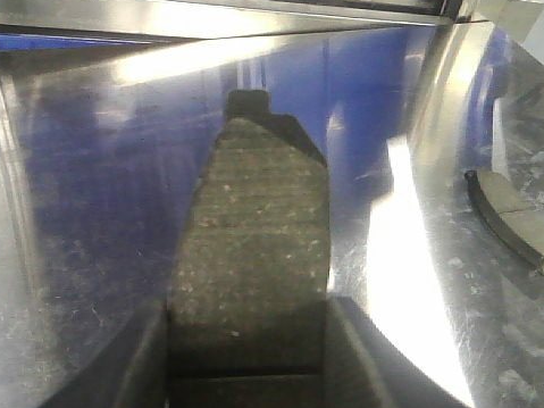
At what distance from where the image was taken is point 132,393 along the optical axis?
0.082m

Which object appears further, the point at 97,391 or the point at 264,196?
the point at 264,196

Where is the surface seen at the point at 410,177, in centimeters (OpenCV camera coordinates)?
(12.1, -2.3, 49.6)

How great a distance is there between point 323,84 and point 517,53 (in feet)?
0.872

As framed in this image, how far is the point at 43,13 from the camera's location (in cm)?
54.5

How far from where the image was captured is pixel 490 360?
1.228ft

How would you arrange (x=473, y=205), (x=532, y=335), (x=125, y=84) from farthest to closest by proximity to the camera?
(x=125, y=84) > (x=473, y=205) > (x=532, y=335)

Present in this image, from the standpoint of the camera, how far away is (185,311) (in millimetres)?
109

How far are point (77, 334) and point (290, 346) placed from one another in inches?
10.44

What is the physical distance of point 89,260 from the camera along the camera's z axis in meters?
0.383

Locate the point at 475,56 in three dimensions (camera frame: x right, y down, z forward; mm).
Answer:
(239, -174, 675)

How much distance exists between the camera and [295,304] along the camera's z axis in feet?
0.367

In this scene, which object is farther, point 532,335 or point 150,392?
point 532,335

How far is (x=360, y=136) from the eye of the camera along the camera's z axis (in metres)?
0.531

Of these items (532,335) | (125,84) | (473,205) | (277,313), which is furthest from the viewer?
(125,84)

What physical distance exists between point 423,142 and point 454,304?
18.6 centimetres

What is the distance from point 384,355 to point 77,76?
51.7 centimetres

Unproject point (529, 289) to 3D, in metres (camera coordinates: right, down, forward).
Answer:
(0.188, 0.062, 0.423)

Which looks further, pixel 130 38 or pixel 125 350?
pixel 130 38

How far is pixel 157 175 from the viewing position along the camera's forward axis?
1.489 feet

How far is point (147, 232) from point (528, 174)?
0.347 metres

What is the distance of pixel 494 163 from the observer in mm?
528

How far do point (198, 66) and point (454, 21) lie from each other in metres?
0.362
